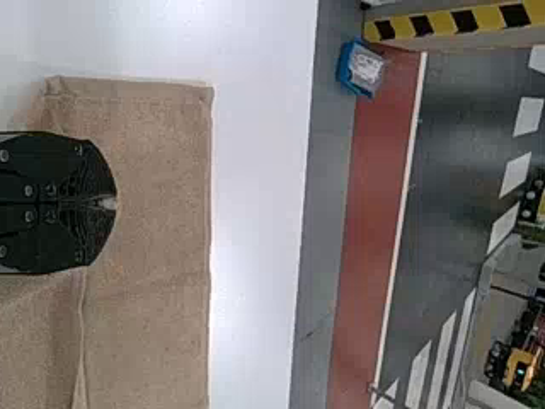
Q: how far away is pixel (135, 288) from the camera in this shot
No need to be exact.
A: About 0.4 m
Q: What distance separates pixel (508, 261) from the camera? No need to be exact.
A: About 7.3 m
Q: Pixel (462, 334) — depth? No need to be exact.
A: About 6.0 m
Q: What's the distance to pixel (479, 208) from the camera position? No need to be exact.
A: About 5.1 m
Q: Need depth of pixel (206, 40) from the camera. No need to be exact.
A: About 0.4 m
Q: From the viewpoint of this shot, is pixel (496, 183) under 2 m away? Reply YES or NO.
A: NO
